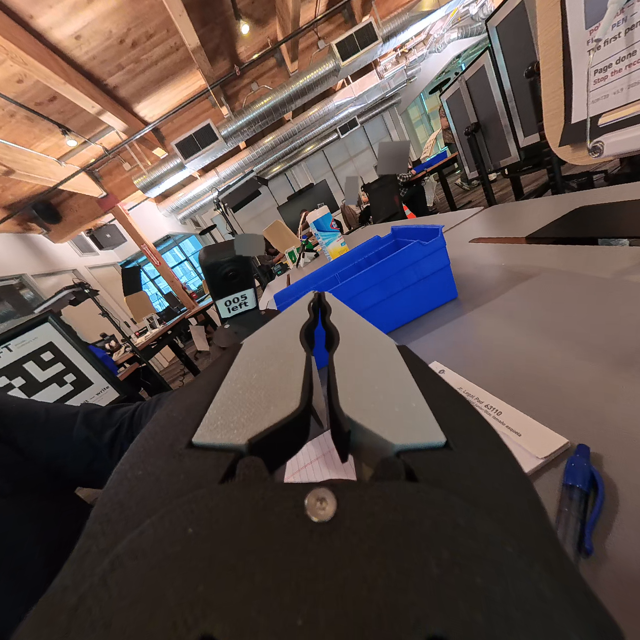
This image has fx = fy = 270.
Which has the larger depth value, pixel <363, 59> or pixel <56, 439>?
pixel <363, 59>
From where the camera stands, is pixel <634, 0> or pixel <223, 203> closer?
pixel <634, 0>
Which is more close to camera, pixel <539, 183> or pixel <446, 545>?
pixel <446, 545>
